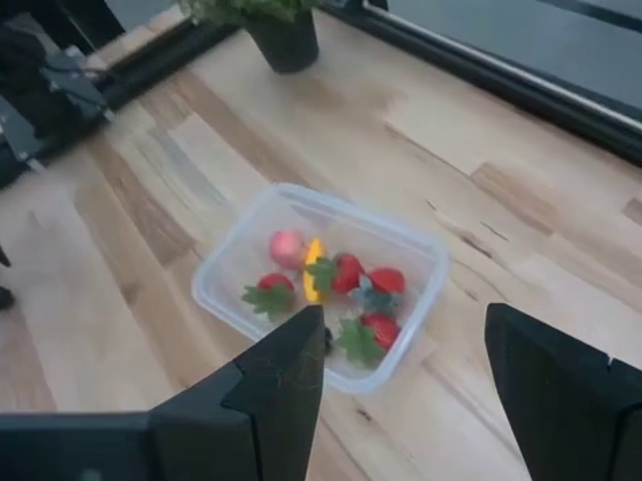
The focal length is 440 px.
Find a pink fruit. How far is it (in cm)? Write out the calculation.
Pixel: (286, 240)
Opposite edges: (287, 231), (287, 268)
Span in pixels = 268 - 231 = 37 px
Physical span ≈ 3.2 cm
Distance from the camera = focal length · physical span / span in pixels = 440 · 3.2 / 37 = 38.1 cm
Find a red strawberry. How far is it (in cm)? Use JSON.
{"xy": [379, 322], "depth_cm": 31.1}
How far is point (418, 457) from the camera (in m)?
0.285
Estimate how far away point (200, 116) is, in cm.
53.4
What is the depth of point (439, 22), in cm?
208.2
